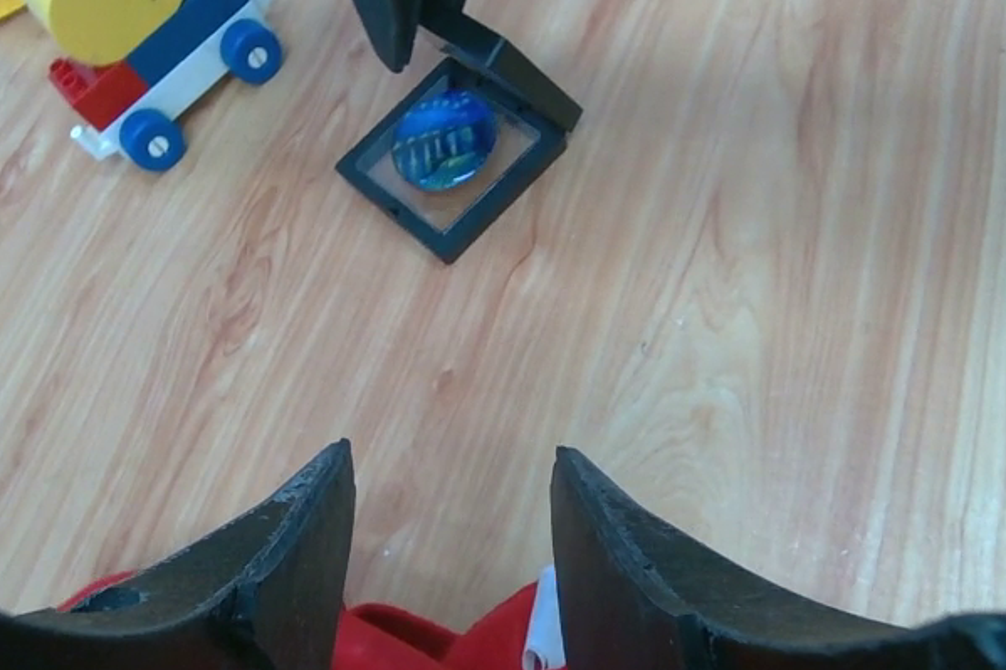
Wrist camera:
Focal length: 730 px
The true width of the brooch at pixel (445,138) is 3.8 centimetres.
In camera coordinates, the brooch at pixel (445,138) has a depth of 28.1 centimetres.
